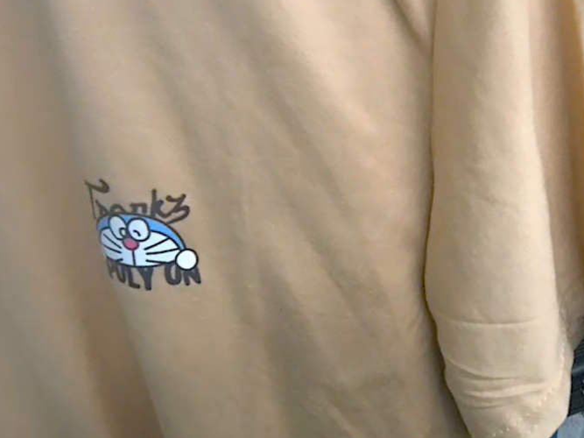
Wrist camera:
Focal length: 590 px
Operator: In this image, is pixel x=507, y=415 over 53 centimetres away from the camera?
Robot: no
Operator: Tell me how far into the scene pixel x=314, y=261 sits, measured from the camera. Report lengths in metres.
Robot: 0.23 metres
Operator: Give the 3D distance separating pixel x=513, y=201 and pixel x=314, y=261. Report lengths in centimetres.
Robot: 8 centimetres
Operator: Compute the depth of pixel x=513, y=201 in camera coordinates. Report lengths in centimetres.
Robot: 18 centimetres
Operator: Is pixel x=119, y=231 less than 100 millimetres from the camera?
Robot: no
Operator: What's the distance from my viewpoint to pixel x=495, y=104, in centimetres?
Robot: 17 centimetres
